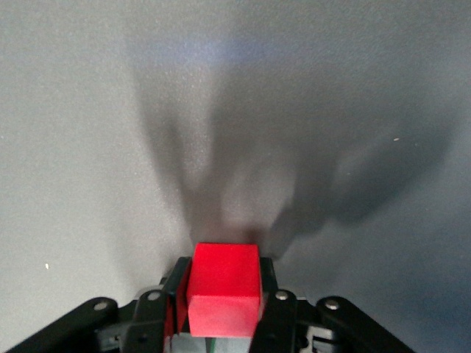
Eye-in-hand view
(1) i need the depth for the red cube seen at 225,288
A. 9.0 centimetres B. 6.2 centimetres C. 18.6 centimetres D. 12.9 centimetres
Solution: D
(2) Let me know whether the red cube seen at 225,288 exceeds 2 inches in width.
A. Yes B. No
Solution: B
